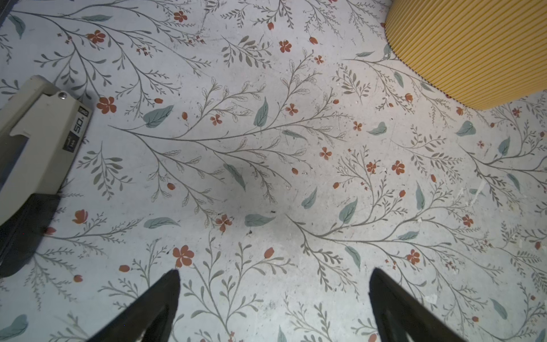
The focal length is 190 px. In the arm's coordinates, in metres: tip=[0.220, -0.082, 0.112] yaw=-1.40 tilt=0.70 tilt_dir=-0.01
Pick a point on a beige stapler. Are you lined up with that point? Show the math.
Beige stapler: at (52, 114)
Going straight down, the gripper lands at: (257, 248)
Offset right in the picture ~ -0.179 m
Offset up in the picture ~ 0.111 m
Picture right, in the arm's axes = (cos(yaw), sin(yaw)) = (cos(-1.40), sin(-1.40)) = (0.170, -0.985)
Picture up, in the arm's axes = (-sin(yaw), cos(yaw)) = (0.985, 0.170)
Move = offset right * picture right + offset up * picture up = -0.179 * (0.170, -0.985) + 0.111 * (0.985, 0.170) = (0.079, 0.195) m
Goal = tip + move = (0.220, -0.082) + (0.079, 0.195) = (0.299, 0.113) m
Distance to move = sqrt(0.079**2 + 0.195**2) = 0.210 m
Lined up (within 0.02 m)? 0.210 >= 0.02, so no
